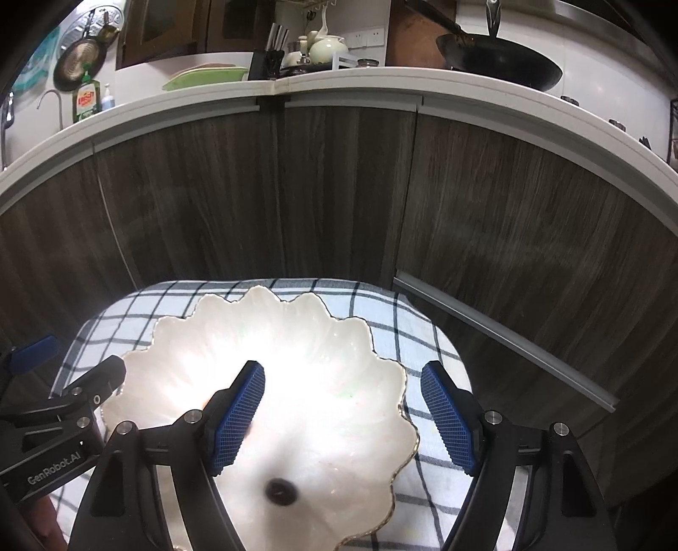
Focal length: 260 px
(1) how far behind the point at 332,100, depth-wise, is the point at 308,140? Answer in a sentence.
Solution: The depth of the point at 308,140 exceeds that of the point at 332,100 by 9.3 centimeters.
(2) Say the depth of the point at 508,210. Answer in a sentence.
Solution: By my estimate, the point at 508,210 is 31.9 centimeters from the camera.
(3) What's the 3D distance the point at 308,140 to the point at 508,210? Answer in a sentence.
Solution: The point at 308,140 and the point at 508,210 sit about 43.6 centimeters from each other.
(4) Between the point at 495,361 and the point at 332,100, how far is it? Answer in a sentence.
Solution: The distance of the point at 332,100 from the point at 495,361 is about 61.6 centimeters.
(5) Which sits in front relative to the camera, the point at 495,361 or the point at 207,259? Answer in a sentence.
Solution: Between the point at 495,361 and the point at 207,259, the one more in the foreground is the point at 495,361.
(6) Range to the point at 387,118? Answer in a sentence.
Solution: The camera sees the point at 387,118 at a depth of 37.3 centimeters.
(7) Are the camera and the point at 352,116 less than 80 centimeters apart? (Y/N)
Solution: Y.
